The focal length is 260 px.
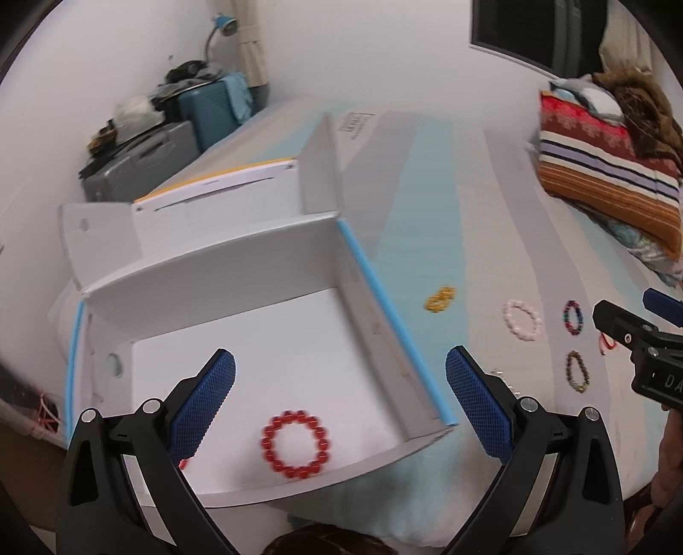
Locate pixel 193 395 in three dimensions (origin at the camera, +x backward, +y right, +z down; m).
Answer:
(-0.072, -0.049, 0.039)

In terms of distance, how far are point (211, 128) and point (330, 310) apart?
0.991m

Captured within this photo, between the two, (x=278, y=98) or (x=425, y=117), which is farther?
(x=278, y=98)

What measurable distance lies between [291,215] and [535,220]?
592mm

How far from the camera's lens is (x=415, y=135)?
0.833 meters

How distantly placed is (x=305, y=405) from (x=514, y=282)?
1.234 ft

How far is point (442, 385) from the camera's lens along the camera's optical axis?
27.0cm

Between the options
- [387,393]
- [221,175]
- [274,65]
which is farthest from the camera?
[274,65]

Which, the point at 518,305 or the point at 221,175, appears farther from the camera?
the point at 221,175

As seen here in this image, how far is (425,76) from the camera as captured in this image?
849 mm

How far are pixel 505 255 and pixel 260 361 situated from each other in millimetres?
449

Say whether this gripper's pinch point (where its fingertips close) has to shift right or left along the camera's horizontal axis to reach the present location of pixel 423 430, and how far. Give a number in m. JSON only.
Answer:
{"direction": "right", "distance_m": 0.073}

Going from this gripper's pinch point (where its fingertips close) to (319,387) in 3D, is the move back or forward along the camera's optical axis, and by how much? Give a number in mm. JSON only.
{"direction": "forward", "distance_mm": 143}

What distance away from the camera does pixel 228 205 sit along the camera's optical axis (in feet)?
1.445

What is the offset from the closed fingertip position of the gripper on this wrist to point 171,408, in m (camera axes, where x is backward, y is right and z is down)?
(0.067, -0.053, 0.006)

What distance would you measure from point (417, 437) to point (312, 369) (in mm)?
138

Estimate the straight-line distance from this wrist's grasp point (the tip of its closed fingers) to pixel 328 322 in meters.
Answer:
0.197

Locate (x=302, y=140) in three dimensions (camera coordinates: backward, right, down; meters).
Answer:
(-0.801, -0.126, -0.478)

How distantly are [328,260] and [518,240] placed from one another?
0.423 m

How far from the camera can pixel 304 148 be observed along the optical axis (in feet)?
1.284

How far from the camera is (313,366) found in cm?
28.9

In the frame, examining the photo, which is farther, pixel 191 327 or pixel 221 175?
pixel 221 175

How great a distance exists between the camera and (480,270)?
39.2cm

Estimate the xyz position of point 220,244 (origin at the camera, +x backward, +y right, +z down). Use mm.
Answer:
(-246, -122, -37)

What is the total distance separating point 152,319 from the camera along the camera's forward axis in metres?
0.279

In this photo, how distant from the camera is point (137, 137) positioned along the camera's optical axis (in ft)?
2.006

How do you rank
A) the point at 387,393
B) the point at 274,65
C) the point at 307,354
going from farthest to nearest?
the point at 274,65, the point at 307,354, the point at 387,393
